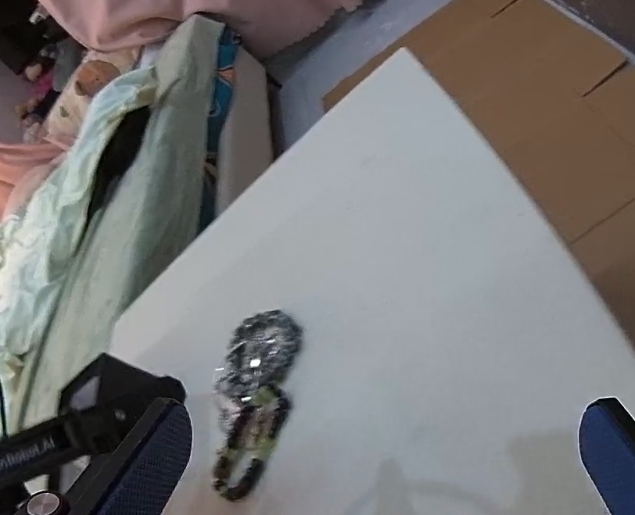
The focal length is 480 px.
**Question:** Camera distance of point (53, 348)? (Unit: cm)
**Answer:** 72.5cm.

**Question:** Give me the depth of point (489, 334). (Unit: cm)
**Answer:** 19.4cm.

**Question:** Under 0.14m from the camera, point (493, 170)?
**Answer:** No.

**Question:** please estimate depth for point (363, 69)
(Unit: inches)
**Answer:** 54.0in.

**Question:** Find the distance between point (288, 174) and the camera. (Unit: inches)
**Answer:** 15.6in.

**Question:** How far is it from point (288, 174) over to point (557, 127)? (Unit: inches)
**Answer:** 23.7in.

